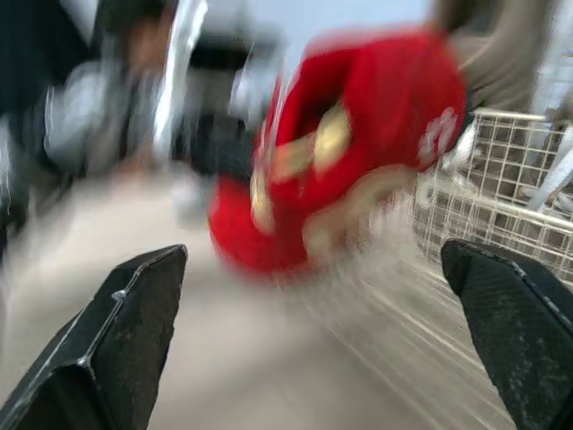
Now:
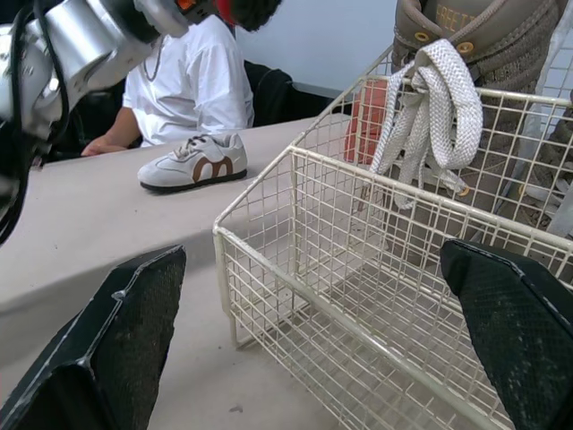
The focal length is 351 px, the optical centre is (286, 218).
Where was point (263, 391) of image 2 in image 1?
[302, 383]
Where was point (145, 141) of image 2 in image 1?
hidden
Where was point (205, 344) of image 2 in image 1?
[247, 346]
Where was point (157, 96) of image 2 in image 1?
hidden
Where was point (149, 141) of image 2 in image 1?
hidden
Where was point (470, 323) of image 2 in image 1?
on the gripper
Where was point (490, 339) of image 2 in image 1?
on the gripper
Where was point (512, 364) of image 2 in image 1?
on the gripper
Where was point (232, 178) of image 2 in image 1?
hidden
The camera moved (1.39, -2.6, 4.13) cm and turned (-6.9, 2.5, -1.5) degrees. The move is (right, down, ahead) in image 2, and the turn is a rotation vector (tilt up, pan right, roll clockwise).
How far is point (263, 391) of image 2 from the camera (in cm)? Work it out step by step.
Same point in image 1: (302, 383)
Lens distortion: small
With the camera's turn undone = (302, 383) rotated by (6.9, -2.5, 1.5) degrees = (283, 334)
Disparity in y = 334 − 391 = -57 px
Pixels from centre = 334 − 218 = 116 px
Depth = (focal length × move down − pixels from centre × move ahead) ÷ disparity = (351 × (-2.6) − 116 × 4.13) ÷ (-57) = (-912.6 − 479.08) ÷ (-57) = -1391.68 ÷ (-57) = 24.4 cm
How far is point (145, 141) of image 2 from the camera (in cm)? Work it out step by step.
Same point in image 1: hidden, so can't triangulate
Depth ≈ 100.9 cm
